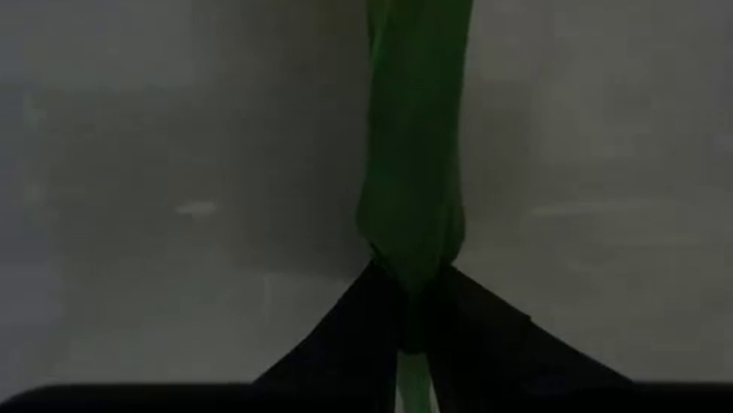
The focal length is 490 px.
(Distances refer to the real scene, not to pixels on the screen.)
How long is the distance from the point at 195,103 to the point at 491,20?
0.07m

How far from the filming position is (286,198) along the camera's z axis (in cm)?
11.3

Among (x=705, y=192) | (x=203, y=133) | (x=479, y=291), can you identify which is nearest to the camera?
(x=479, y=291)

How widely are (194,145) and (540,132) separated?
0.264ft

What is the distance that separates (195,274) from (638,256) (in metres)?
0.12

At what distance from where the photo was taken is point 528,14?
0.351ft

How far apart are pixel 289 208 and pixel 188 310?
0.04m

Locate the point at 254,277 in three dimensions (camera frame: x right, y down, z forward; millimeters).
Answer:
(-27, 17, 119)

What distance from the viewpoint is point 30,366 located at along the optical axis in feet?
0.39

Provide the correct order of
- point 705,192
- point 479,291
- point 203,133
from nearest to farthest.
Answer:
point 479,291 < point 203,133 < point 705,192

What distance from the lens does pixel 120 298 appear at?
11.6 cm

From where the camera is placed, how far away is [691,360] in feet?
0.50

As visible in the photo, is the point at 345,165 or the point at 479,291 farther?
the point at 345,165

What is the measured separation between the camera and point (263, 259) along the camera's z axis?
118mm

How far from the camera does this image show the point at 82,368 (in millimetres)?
120

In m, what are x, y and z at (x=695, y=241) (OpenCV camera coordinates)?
(0.093, 0.010, 0.137)

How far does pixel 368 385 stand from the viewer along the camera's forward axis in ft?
0.18

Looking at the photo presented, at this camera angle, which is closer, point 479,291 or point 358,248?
point 479,291

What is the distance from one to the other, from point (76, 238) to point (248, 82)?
52mm

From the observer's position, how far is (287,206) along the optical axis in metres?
0.11

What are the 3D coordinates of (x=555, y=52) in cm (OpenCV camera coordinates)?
(4.3, -3.5, 11.1)

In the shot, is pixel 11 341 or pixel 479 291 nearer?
pixel 479 291

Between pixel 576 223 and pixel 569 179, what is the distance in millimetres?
13
